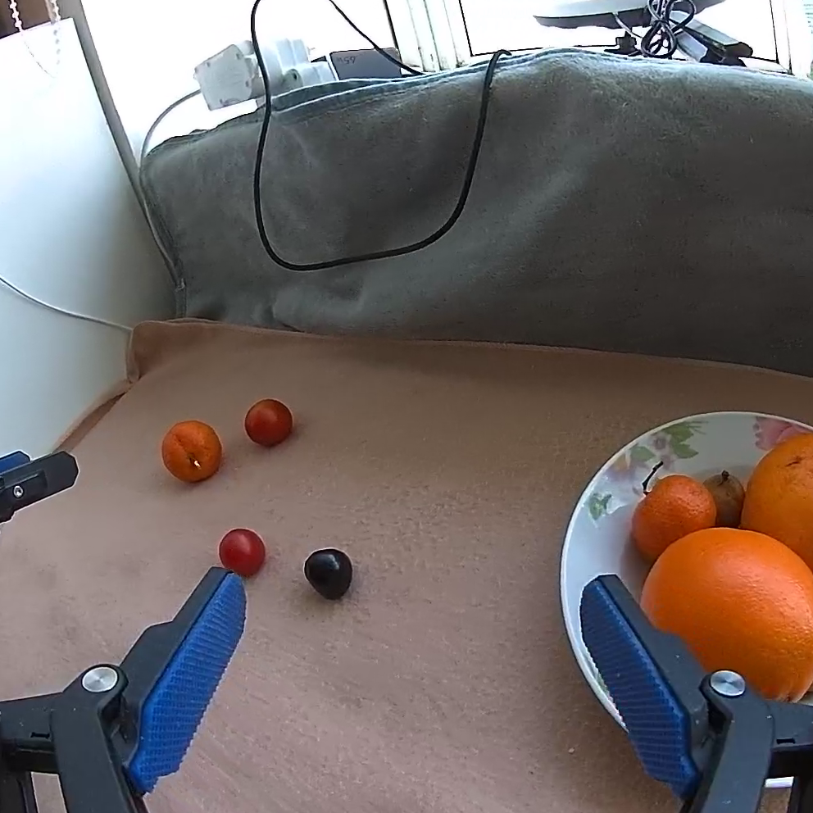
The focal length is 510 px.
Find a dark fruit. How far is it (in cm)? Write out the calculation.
Location: (329, 571)
Edge pixels: (312, 554), (348, 589)
Span in the image = √((348 − 312)² + (589 − 554)²) = 50 px
Actual span ≈ 2.3 cm
Depth = focal length × actual span / span in the image = 510 × 2.3 / 50 = 23.5 cm
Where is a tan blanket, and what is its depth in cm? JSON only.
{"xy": [406, 793], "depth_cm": 15.4}
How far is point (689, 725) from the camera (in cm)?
6.1
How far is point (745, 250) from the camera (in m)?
0.20
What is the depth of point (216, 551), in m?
0.27
